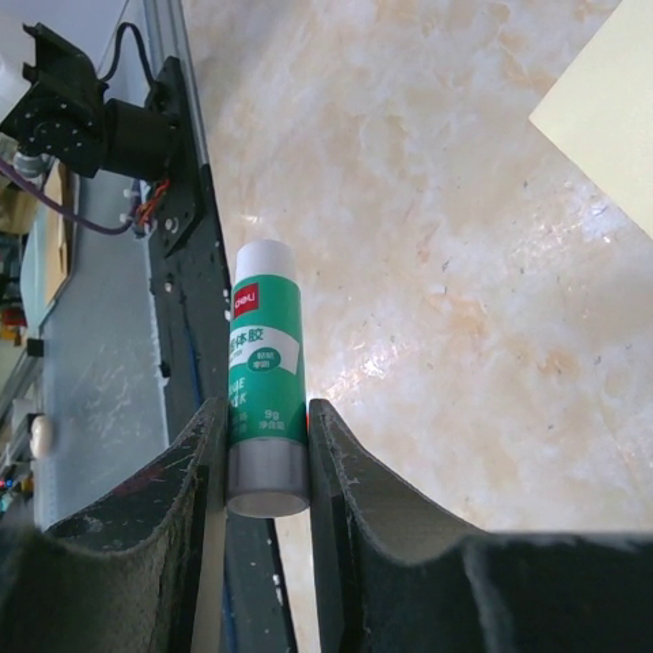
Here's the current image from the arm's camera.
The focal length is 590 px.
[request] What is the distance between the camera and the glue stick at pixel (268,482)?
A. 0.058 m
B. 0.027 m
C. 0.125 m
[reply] C
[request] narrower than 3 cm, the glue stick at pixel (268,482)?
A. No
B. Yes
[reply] B
